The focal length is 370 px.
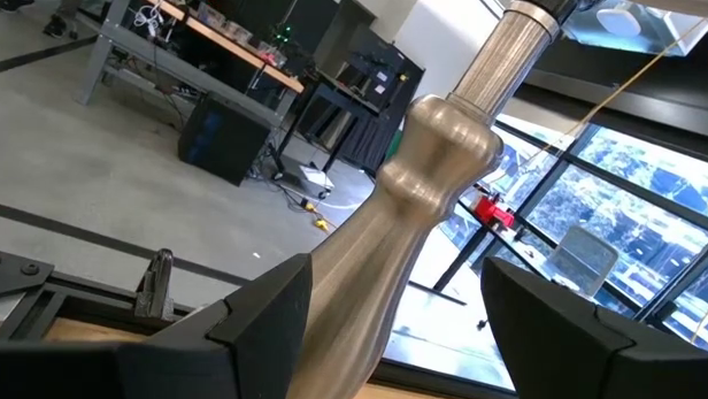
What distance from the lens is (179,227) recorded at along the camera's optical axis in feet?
6.203

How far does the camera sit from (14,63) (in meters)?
2.345

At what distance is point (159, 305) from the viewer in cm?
26.8

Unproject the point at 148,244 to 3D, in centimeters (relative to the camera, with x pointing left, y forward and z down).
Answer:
(91.3, 165.9, 20.0)

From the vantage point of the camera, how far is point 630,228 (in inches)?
130.29

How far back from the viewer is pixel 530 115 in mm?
4472

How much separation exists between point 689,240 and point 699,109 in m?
1.121

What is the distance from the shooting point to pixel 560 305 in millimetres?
72

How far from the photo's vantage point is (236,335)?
6.1 cm

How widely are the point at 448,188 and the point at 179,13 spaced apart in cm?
264.6

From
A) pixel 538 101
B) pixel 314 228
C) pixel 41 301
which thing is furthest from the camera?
pixel 538 101

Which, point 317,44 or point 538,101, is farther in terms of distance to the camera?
point 538,101

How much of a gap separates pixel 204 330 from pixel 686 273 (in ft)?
12.478

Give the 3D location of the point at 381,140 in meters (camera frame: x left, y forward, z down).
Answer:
(-0.352, 4.847, -0.758)

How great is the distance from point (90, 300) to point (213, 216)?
2.007 metres

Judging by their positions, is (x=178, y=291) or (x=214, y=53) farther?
(x=214, y=53)

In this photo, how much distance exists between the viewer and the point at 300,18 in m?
3.042

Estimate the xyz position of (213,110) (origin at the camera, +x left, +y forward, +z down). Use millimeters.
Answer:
(916, 2444, -576)

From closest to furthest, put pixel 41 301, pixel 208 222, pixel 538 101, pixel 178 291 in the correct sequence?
pixel 41 301, pixel 178 291, pixel 208 222, pixel 538 101

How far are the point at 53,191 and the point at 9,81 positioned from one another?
42.11 inches

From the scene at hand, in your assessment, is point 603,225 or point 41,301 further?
point 603,225

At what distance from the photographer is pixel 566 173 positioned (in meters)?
4.018

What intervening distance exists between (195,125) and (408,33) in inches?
126.60
